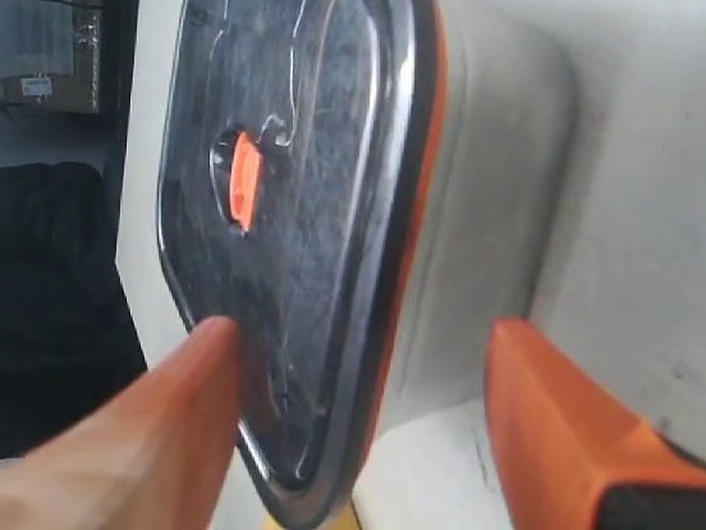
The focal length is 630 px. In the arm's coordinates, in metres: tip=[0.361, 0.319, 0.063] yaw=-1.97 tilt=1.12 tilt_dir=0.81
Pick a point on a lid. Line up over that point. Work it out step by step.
Lid: pixel (301, 110)
Where the gripper would land: (642, 326)
Offset right in the image ~ -0.045 m
Offset up in the image ~ 0.052 m
Image right, in the arm's axes = (cos(yaw), sin(yaw)) = (cos(-1.97), sin(-1.97)) = (-0.389, -0.921)
Image up, in the arm's axes = (-sin(yaw), cos(yaw)) = (0.921, -0.389)
Move = offset right * image right + offset up * image up = -0.045 * (-0.389, -0.921) + 0.052 * (0.921, -0.389) = (0.065, 0.021) m
Goal = tip + move = (0.361, 0.319) + (0.065, 0.021) = (0.426, 0.340) m
Distance to move = sqrt(0.065**2 + 0.021**2) = 0.068 m
Lined up before the move (within 0.02 m)? 0.068 >= 0.02, so no
